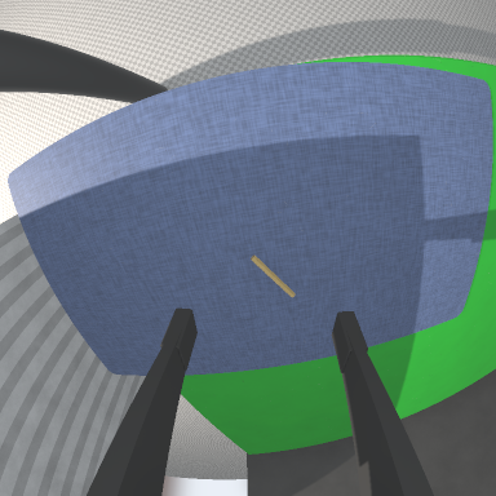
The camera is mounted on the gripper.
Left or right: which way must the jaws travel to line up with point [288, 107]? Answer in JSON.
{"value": "right"}
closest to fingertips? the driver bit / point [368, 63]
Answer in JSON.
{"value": "driver bit"}
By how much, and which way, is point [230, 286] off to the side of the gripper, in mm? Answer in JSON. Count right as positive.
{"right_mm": -32}
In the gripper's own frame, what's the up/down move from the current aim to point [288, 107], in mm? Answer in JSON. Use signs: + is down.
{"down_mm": -116}
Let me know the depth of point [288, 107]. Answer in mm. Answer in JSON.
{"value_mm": 160}
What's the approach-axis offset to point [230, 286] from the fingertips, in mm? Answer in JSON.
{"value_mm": 84}
